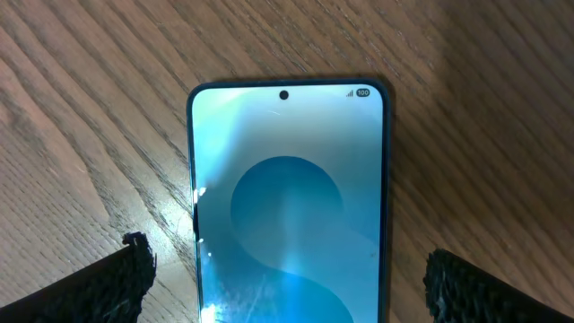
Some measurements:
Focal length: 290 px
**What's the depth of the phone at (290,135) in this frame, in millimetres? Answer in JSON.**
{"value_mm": 110}

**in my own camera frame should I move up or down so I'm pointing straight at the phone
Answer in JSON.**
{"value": "up"}

